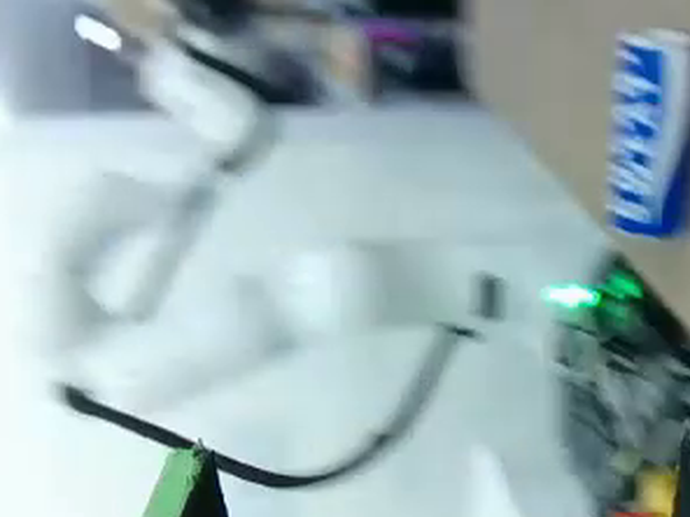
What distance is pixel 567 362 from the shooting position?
1006mm

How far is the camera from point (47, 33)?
351.8 centimetres

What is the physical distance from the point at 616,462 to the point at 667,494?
0.756 feet

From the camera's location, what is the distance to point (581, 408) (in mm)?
1177

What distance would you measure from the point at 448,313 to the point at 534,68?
32.4 cm

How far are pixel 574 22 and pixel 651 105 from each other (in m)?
0.245

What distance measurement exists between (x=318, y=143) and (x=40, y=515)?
1258 mm

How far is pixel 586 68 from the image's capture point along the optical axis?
0.703 meters

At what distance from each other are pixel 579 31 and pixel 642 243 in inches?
8.26

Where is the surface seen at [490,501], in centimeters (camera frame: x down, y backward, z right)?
(40.5, -135.0, 23.4)

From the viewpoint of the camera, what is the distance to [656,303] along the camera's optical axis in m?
0.864

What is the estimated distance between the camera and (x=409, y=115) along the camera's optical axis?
1.964 metres

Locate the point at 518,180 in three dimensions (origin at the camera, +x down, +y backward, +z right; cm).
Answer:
(-19.1, -204.9, 42.6)

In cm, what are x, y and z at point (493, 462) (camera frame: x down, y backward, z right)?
(33.7, -135.3, 23.8)

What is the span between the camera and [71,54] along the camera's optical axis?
3.573 metres

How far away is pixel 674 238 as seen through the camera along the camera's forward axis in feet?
1.862

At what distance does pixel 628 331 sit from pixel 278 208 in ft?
3.974

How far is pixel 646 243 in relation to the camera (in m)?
0.615
